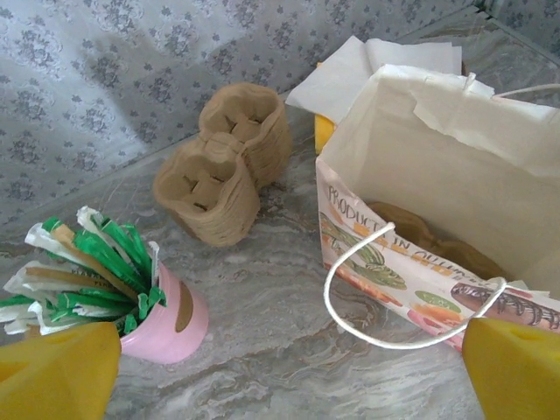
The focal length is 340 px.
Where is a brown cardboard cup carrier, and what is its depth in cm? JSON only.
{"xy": [206, 185], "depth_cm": 46.6}
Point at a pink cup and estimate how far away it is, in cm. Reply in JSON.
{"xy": [162, 340], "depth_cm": 37.0}
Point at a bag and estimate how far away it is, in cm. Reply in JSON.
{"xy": [426, 143], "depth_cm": 33.8}
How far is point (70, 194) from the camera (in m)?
0.61
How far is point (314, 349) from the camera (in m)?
0.44
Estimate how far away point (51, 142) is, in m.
0.54
